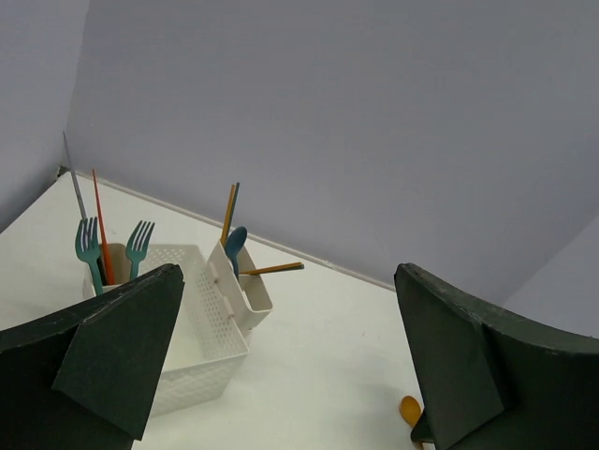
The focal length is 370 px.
Question: What's the approach distance from the fingertips to the teal spoon at (235,246)?
(A) 392 millimeters
(B) 211 millimeters
Answer: (B)

Question: left/right distance from the fingertips to the teal spoon at (235,246)
(A) right: 83 millimeters
(B) left: 83 millimeters
Answer: (B)

